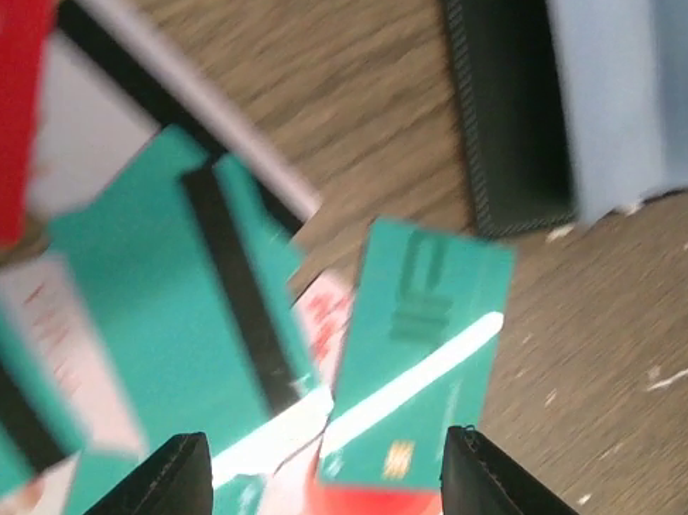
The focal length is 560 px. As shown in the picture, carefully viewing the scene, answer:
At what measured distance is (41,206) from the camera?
0.140 meters

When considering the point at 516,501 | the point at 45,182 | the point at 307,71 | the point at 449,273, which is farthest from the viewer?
the point at 449,273

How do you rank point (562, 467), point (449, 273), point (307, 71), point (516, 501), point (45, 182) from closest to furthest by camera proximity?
point (516, 501)
point (45, 182)
point (307, 71)
point (449, 273)
point (562, 467)

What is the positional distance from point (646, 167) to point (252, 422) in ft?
0.513

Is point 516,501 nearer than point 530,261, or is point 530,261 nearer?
point 516,501

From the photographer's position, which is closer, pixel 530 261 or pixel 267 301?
pixel 267 301

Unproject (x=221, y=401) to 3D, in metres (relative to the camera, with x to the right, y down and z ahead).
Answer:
(-0.036, 0.042, 0.161)

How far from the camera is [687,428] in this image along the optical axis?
8.99 inches

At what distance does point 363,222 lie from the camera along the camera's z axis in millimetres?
171

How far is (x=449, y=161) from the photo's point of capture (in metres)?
0.179

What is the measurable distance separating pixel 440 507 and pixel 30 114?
0.576 ft

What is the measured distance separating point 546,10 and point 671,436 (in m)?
0.173

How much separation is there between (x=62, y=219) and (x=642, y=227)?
0.196 metres

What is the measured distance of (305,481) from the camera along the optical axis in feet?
0.569

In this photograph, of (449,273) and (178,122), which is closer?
(178,122)

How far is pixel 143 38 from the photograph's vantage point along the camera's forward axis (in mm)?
145

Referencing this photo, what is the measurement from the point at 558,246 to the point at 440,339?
55 millimetres

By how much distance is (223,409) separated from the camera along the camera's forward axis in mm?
162

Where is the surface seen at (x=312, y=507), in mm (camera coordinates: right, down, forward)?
(-10, 80, 175)

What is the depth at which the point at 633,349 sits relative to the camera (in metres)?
0.214

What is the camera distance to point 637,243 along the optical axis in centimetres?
20.8

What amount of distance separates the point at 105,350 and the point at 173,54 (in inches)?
3.26

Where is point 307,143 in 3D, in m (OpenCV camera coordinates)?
(-0.011, -0.034, 0.163)
